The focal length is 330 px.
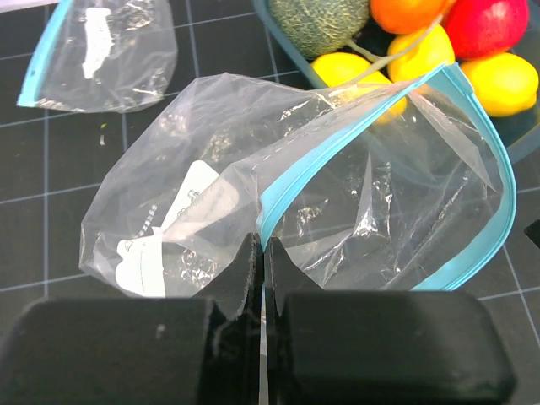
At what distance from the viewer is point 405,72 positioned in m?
0.367

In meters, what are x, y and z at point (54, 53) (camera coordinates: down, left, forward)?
(-0.197, 0.283, 0.428)

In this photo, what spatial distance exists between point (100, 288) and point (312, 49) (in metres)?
0.366

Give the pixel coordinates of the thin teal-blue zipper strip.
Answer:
[338, 143]

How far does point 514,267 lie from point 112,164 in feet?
1.602

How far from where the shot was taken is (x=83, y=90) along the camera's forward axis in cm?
42.1

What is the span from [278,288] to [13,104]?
1.706ft

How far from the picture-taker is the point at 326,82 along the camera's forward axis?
0.377 m

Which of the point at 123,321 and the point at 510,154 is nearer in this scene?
the point at 123,321

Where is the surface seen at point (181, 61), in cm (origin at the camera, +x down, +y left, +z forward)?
(-19.6, 12.2, 45.1)

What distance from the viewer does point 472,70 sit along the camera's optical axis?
0.371 metres

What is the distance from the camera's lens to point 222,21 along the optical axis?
1.529ft

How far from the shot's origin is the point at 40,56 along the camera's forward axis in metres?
0.415

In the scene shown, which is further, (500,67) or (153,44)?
(153,44)

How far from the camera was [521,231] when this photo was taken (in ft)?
1.235

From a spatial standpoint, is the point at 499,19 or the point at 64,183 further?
the point at 64,183

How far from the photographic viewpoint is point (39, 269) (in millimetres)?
383

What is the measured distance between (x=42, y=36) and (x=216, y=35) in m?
0.225
